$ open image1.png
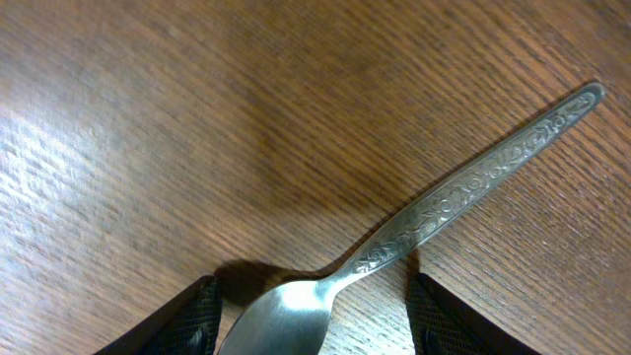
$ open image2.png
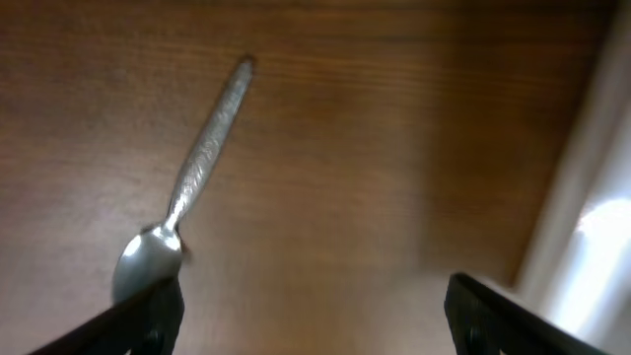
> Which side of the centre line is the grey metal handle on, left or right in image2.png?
left
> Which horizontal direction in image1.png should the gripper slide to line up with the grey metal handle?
right
